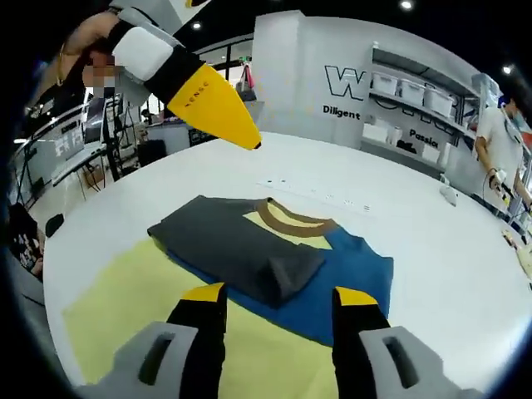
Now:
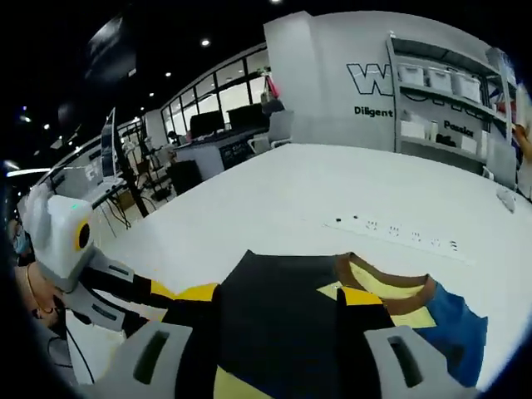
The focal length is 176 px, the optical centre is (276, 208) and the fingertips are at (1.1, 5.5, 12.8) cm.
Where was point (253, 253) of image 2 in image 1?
[204, 197]
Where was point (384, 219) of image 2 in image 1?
[308, 183]
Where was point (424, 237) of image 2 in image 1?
[339, 199]
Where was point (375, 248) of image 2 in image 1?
[294, 200]
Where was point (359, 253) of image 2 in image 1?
[277, 200]
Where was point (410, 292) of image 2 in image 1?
[310, 225]
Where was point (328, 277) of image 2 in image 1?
[251, 209]
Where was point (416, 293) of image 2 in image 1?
[315, 226]
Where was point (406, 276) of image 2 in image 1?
[310, 217]
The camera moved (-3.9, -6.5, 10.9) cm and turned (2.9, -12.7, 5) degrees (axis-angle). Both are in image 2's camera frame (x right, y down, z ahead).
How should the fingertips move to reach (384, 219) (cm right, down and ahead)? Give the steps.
Same point in image 1: (308, 183)
Lens distortion: too large to triangulate
Estimated depth ~ 27.7 cm
Right of the camera ~ 19.8 cm
Down from the camera ~ 2.0 cm
Offset = (right, down, depth) - fingertips = (19.8, 2.0, 27.7) - (1.1, 5.5, 12.8) = (18.7, -3.5, 14.9) cm
Between the fingers? no
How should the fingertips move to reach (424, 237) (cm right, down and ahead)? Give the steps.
Same point in image 1: (339, 199)
Lens distortion: too large to triangulate
Estimated depth ~ 21.4 cm
Right of the camera ~ 24.9 cm
Down from the camera ~ 4.9 cm
Offset = (right, down, depth) - fingertips = (24.9, 4.9, 21.4) - (1.1, 5.5, 12.8) = (23.8, -0.6, 8.6) cm
Between the fingers? no
